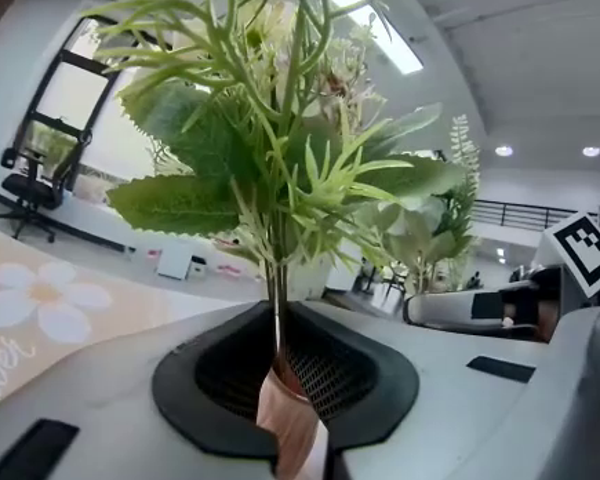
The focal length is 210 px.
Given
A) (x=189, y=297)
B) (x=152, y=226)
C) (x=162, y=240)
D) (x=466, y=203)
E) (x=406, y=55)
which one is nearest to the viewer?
(x=152, y=226)

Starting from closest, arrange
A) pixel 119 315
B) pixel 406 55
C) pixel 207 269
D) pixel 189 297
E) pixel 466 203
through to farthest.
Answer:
pixel 466 203 < pixel 119 315 < pixel 189 297 < pixel 406 55 < pixel 207 269

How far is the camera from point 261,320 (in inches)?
3.90

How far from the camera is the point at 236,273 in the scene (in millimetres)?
2398

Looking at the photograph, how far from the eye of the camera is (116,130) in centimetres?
162.8

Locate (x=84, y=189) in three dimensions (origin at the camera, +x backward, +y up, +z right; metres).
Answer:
(-1.533, 0.448, -2.336)

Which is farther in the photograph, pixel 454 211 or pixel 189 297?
pixel 189 297

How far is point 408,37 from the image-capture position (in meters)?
1.23

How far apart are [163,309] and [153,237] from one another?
1.90 meters

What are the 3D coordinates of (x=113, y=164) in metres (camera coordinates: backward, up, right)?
(-1.713, 0.782, -2.115)

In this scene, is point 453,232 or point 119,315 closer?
point 453,232

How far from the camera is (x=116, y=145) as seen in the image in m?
1.67

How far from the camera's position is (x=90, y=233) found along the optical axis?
4.941 ft

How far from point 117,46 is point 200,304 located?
10.684ft

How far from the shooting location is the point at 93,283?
0.771ft

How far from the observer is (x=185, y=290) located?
5.987 feet

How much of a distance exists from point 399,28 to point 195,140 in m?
2.25

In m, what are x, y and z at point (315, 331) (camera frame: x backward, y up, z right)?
(-0.091, -0.040, 0.007)

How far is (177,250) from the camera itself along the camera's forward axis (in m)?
1.84

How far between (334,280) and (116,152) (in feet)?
10.89

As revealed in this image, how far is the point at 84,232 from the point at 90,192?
48.2 cm

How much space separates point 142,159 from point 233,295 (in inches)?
74.94

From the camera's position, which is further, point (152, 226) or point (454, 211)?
point (454, 211)
